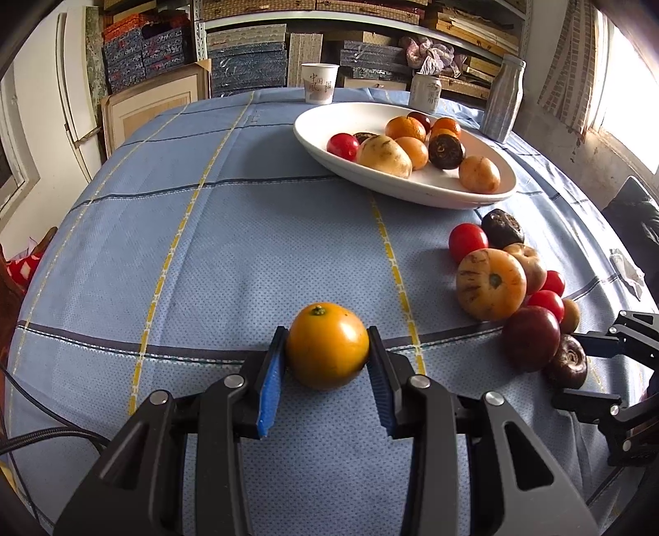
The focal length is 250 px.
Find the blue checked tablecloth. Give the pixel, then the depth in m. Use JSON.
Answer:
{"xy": [205, 247], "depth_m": 0.167}

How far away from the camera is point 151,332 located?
0.123 metres

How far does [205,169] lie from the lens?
0.235 m

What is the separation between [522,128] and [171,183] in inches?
75.80

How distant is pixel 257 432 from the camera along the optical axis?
0.205 ft

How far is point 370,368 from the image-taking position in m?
0.100

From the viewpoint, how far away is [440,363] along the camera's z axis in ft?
0.399

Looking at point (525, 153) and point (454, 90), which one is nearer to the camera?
point (525, 153)

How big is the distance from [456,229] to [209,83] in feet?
4.204

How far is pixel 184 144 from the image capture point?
285mm

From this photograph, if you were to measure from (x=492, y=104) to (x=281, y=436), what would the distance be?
2.031 ft

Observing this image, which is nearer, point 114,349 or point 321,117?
point 114,349

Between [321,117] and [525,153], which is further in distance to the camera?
[525,153]

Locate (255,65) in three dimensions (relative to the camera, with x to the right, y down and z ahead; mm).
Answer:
(-348, -1018, 904)

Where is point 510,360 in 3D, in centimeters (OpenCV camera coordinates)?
(11.3, 5.5, 11.9)

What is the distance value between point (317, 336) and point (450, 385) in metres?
0.080

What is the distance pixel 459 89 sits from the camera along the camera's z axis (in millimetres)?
959

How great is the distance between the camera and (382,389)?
0.269 ft
